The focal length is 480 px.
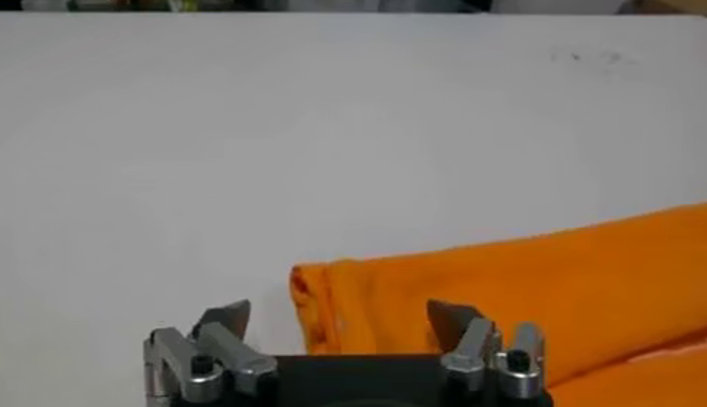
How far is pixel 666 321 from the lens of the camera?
267 mm

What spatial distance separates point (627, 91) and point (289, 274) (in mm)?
446

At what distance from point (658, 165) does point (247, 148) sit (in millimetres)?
342

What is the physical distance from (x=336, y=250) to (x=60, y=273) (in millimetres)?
159

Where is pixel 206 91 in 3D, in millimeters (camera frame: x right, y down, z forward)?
(-138, -104, 436)

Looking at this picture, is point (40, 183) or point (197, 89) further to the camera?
point (197, 89)

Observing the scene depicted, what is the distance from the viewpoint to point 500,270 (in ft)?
0.948

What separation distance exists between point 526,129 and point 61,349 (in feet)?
1.298

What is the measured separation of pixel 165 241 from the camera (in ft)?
0.937

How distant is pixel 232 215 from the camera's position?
12.25 inches

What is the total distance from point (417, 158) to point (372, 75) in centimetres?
15.0

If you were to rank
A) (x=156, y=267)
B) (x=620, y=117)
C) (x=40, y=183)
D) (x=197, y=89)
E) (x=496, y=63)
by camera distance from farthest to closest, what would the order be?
(x=496, y=63)
(x=620, y=117)
(x=197, y=89)
(x=40, y=183)
(x=156, y=267)

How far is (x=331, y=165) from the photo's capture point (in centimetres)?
36.6

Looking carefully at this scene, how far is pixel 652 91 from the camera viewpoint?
1.756 ft

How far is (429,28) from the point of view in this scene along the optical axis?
0.622m

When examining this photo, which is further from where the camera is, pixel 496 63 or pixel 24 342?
pixel 496 63

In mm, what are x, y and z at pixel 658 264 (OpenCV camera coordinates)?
(188, 38, 308)

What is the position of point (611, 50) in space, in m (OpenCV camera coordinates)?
(0.327, -0.195, 0.626)

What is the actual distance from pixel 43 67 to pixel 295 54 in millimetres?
251

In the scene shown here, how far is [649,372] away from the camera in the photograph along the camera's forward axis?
0.255 m

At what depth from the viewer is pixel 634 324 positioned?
265mm

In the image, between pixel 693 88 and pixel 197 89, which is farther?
pixel 693 88

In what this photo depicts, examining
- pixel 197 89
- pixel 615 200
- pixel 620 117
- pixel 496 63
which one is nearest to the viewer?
pixel 615 200
